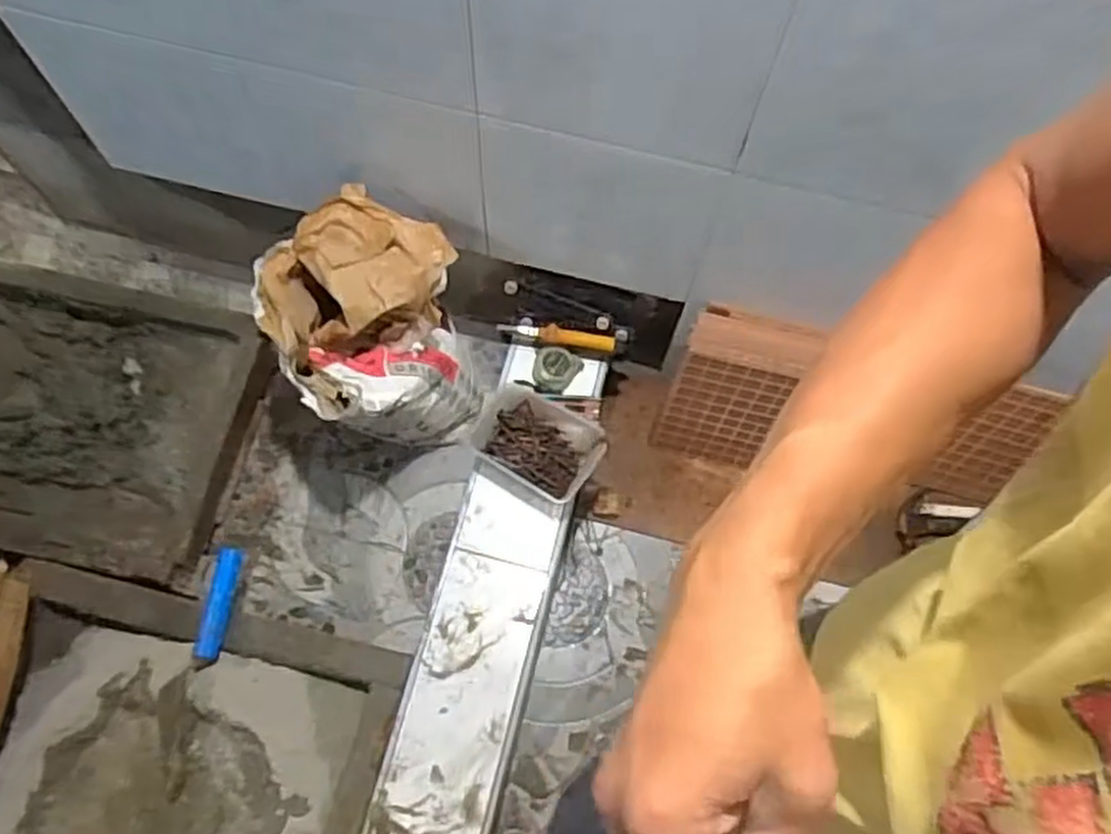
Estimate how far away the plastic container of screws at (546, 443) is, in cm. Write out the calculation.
Edges: (487, 405), (593, 473)
Physical span ~ 18.5 cm
Apparent span = sqrt((593 - 487)**2 + (473 - 405)**2) = 126 px
Focal length ~ 810 px
Distance = focal length * physical span / apparent span = 810 * 18.5 / 126 = 118.9 cm
